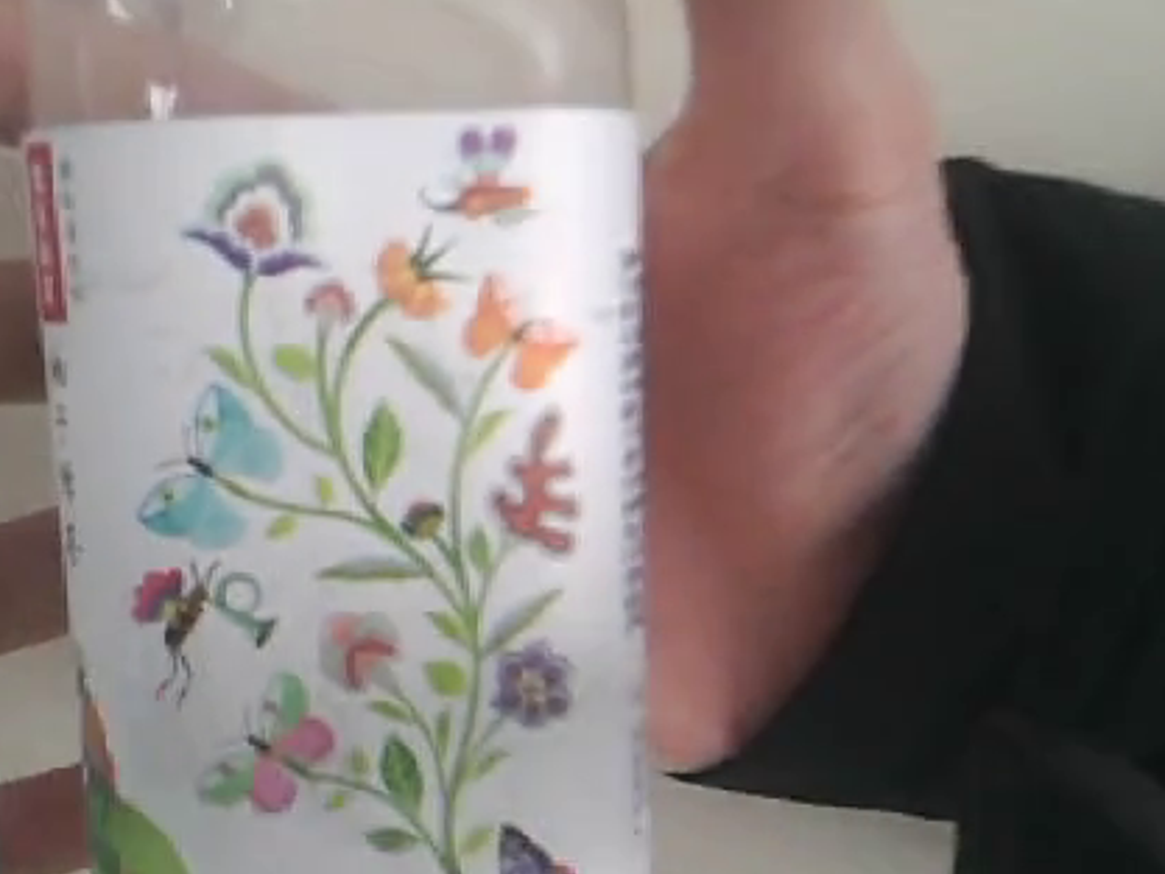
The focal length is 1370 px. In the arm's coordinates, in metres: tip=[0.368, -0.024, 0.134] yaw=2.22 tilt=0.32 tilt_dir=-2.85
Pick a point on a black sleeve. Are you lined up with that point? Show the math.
Black sleeve: pixel (1149, 509)
Spot straight below the gripper: (490, 810)
Gap right in the image: about 0.081 m
Gap up in the image: about 0.023 m
Image right, in the arm's axes = (cos(yaw), sin(yaw)) = (cos(2.22), sin(2.22)) = (-0.605, 0.797)
Image up, in the arm's axes = (-sin(yaw), cos(yaw)) = (-0.797, -0.605)
Move = gap right * image right + gap up * image up = 0.081 * (-0.605, 0.797) + 0.023 * (-0.797, -0.605) = (-0.067, 0.051) m
Goal = tip + move = (0.368, -0.024) + (-0.067, 0.051) = (0.301, 0.027) m
Length of the move = sqrt((-0.067)^2 + 0.051^2) = 0.084 m
Lined up (within 0.02 m)? 0.084 >= 0.02, so no
